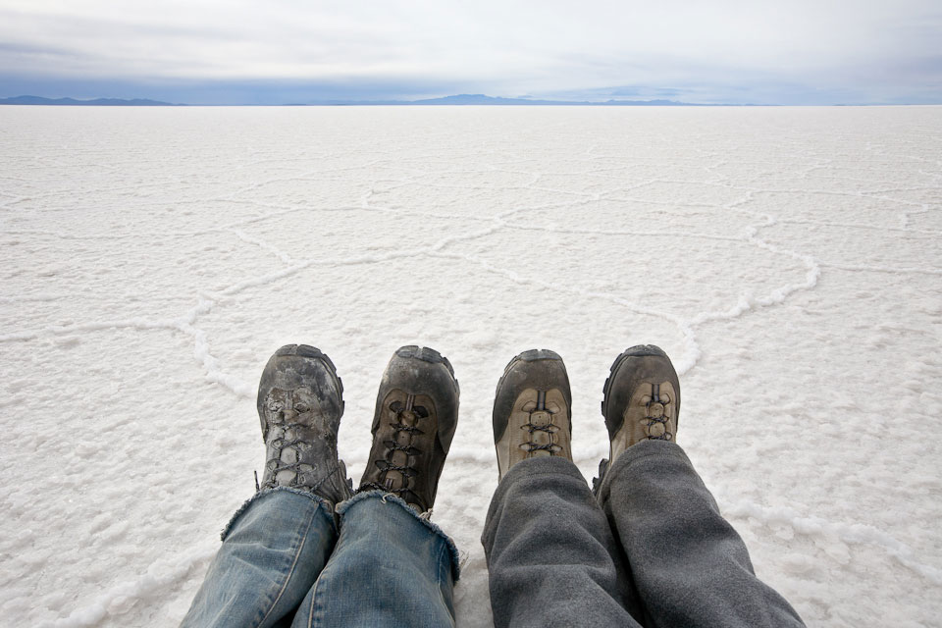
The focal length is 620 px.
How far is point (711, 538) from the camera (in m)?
0.618
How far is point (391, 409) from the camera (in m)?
0.848
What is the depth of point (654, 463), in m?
0.697
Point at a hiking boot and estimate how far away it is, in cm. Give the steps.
Pixel: (412, 426)
Opposite edges: (402, 498), (426, 347)
Size in the image = sqrt((426 - 402)^2 + (498 - 347)^2) = 153 px
True size ≈ 20.5 cm
Depth = focal length * true size / size in the image = 620 * 20.5 / 153 = 83.1 cm
